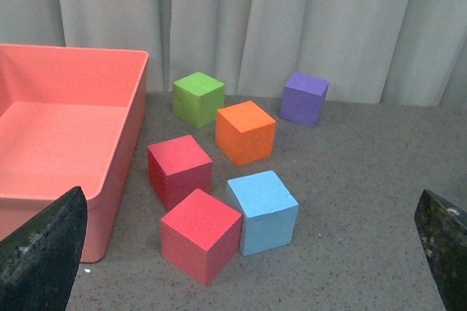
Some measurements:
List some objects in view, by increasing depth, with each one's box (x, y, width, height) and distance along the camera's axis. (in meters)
- pink cube: [160, 190, 82, 95], 0.379 m
- blue cube: [226, 171, 72, 85], 0.403 m
- pink cube: [147, 135, 65, 76], 0.458 m
- orange cube: [215, 101, 61, 65], 0.526 m
- green cube: [173, 72, 52, 56], 0.603 m
- purple cube: [280, 72, 49, 55], 0.630 m

